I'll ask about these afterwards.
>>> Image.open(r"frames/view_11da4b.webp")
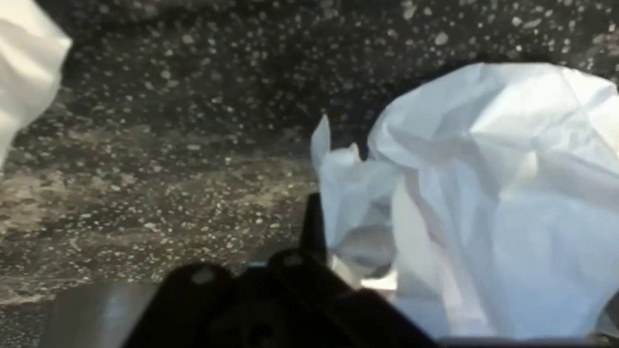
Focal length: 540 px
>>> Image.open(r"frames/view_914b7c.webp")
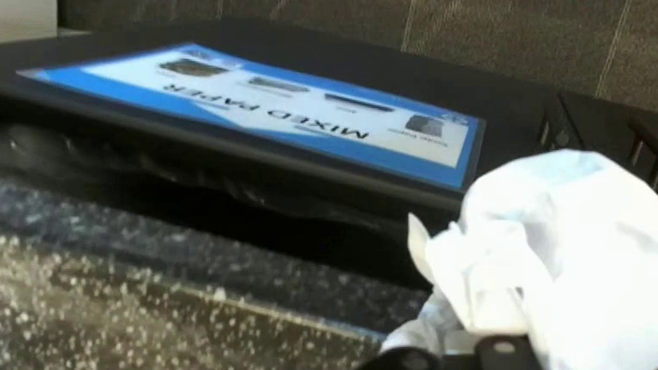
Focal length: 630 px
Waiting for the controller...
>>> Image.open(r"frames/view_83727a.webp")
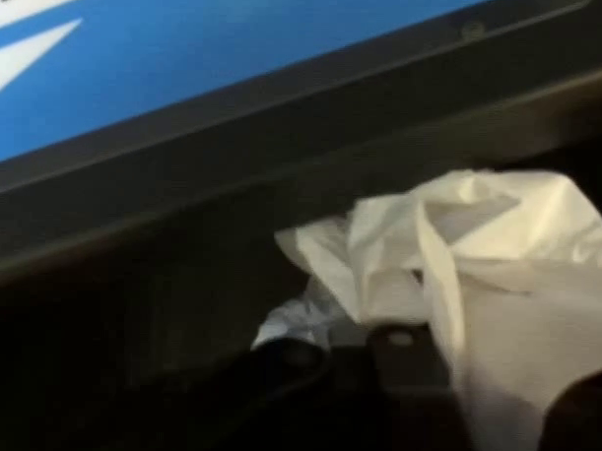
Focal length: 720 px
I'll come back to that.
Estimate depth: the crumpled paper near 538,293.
13.4cm
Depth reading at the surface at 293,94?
12.9cm
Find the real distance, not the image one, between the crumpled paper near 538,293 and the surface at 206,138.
6.7cm
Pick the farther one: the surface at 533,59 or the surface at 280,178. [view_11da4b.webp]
the surface at 280,178
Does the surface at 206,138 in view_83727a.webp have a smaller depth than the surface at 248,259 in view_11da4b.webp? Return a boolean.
true
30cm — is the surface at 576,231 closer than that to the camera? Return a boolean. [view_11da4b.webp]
true
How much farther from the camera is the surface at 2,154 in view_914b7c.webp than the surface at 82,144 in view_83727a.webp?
30.4cm
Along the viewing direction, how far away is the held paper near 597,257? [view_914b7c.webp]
12.9cm
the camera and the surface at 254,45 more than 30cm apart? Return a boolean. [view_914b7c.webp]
true
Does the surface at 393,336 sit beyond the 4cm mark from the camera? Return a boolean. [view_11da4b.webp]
true
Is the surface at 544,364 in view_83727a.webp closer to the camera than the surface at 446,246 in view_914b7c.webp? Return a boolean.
true
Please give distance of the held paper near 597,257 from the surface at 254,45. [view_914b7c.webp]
60.0cm
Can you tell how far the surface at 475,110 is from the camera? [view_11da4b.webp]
14.0cm
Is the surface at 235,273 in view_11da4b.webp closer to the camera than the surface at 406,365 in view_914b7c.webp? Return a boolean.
false
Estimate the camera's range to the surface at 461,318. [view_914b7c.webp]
14.1cm
